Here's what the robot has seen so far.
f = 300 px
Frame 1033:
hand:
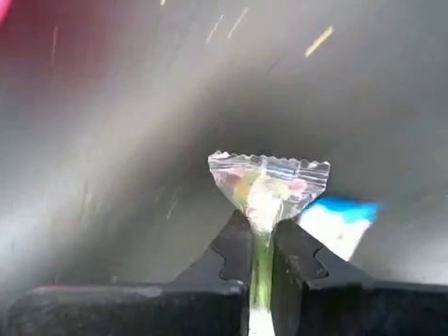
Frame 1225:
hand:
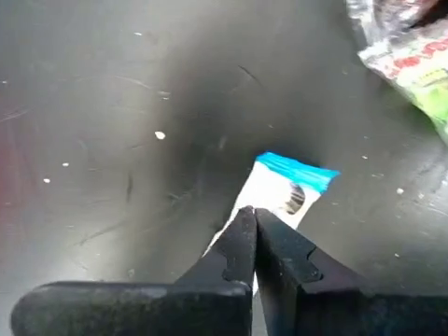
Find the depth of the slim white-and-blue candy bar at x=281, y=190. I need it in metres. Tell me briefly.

Depth: 0.130 metres.

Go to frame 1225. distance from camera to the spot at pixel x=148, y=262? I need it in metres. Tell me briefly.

0.139 metres from the camera.

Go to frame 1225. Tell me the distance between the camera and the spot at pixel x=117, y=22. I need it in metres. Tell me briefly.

Depth: 0.114 metres.

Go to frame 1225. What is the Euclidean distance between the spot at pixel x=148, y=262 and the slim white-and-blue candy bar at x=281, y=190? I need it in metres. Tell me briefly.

Roughly 0.070 metres in a straight line.

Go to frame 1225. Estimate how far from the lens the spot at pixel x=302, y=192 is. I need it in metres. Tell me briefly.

0.130 metres, roughly.

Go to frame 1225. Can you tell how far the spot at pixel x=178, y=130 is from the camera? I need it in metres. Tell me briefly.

0.127 metres, roughly.

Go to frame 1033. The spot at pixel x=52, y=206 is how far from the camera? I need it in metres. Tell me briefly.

0.165 metres from the camera.

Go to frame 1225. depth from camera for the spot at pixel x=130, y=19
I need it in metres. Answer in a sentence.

That's 0.115 metres.

